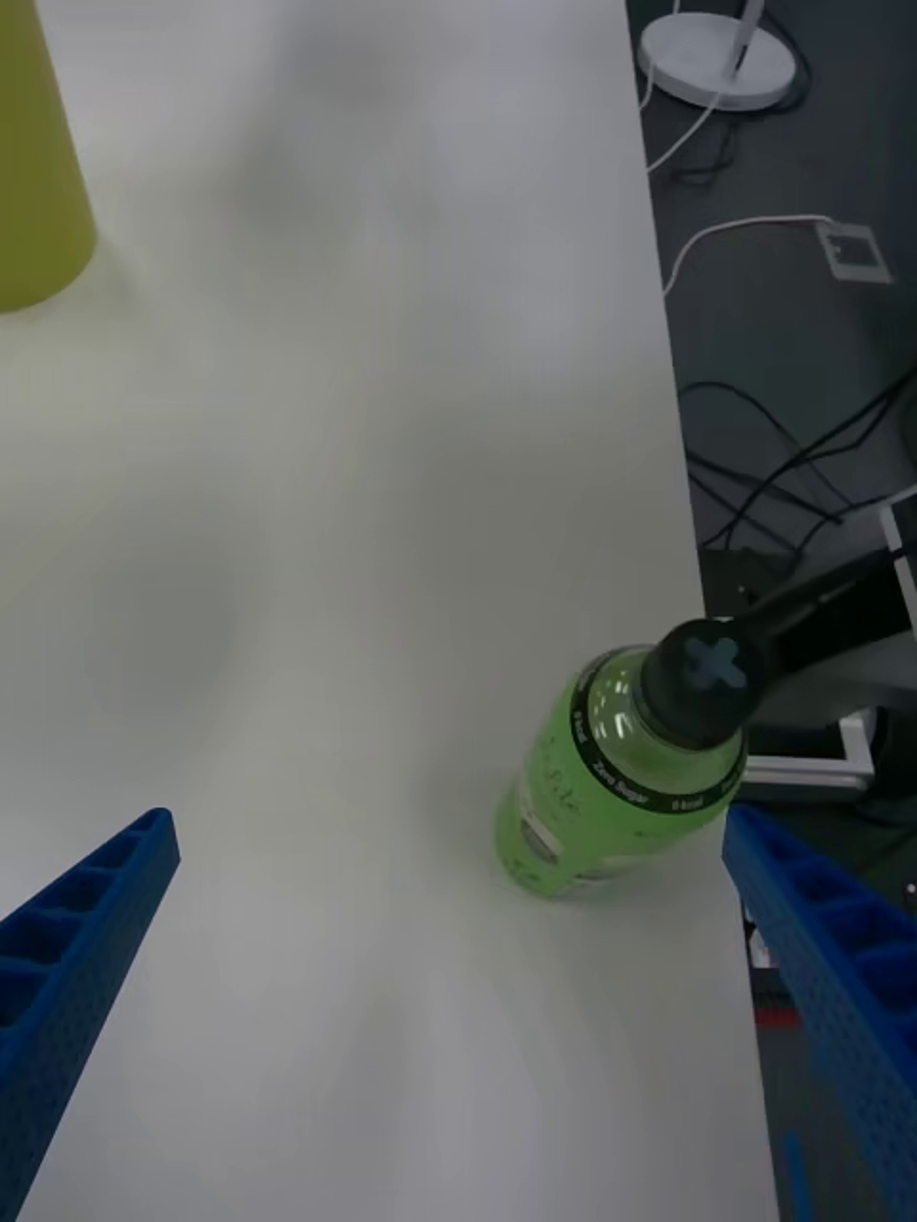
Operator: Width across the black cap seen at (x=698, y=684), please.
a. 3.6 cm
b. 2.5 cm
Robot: a. 3.6 cm
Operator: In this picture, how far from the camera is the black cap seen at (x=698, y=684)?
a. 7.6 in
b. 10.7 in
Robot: a. 7.6 in
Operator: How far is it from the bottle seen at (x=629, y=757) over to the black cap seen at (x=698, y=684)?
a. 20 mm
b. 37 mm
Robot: b. 37 mm
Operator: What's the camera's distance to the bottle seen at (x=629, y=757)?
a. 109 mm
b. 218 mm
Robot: b. 218 mm
